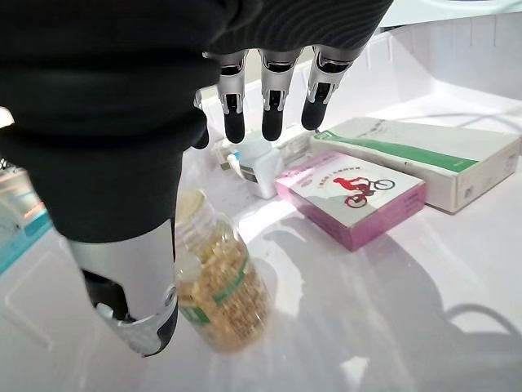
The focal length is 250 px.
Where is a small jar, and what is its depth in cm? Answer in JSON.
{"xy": [218, 265], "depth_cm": 15.0}
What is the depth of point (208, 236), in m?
0.153
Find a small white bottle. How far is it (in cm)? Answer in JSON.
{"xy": [259, 159], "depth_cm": 29.1}
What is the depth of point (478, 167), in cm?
18.3
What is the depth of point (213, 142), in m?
0.433
